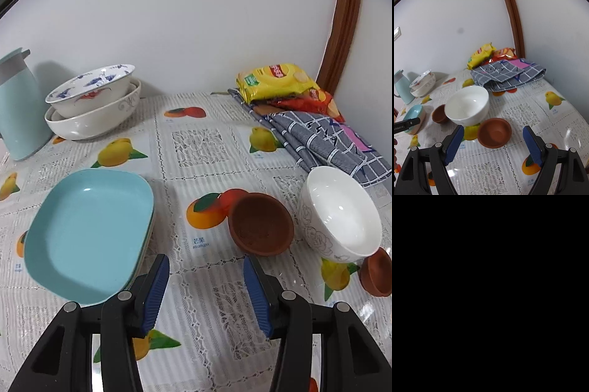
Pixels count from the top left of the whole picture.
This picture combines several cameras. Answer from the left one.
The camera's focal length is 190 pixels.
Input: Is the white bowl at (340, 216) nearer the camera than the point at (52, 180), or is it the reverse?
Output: the white bowl at (340, 216)
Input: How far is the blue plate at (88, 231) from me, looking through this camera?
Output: approx. 18.1 centimetres
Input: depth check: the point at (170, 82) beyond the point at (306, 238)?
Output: yep
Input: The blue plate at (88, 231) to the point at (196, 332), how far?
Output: approx. 14.9 centimetres
